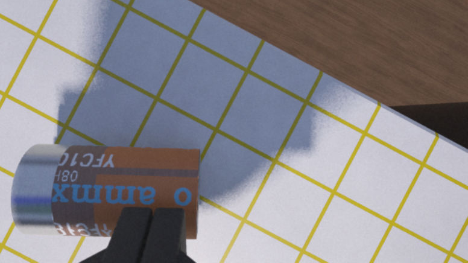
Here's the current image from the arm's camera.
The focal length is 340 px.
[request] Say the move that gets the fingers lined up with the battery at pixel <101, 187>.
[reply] Left 0.019m / up 0.013m
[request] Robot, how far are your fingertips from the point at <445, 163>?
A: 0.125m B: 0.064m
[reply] A
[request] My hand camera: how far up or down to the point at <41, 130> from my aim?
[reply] Up 0.015m
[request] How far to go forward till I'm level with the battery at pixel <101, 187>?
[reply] 0.009m
